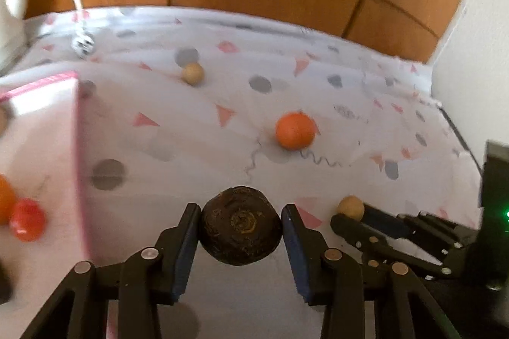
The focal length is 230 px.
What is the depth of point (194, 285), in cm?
12.8
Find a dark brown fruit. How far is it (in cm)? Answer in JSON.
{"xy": [241, 226], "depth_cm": 10.1}
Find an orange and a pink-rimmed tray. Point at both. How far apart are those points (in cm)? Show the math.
Orange: pixel (295, 129), depth ≈ 21.1 cm
Pink-rimmed tray: pixel (45, 158), depth ≈ 15.0 cm
Gap across the image ≈ 22.2 cm
Depth gap = 21.1 - 15.0 = 6.1 cm
Total distance = sqrt(gap across the image^2 + depth gap^2) = sqrt(22.2^2 + 6.1^2) = 23.0 cm
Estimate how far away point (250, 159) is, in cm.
21.0
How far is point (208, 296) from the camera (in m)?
0.126
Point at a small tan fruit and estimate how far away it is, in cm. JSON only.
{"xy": [192, 73], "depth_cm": 25.2}
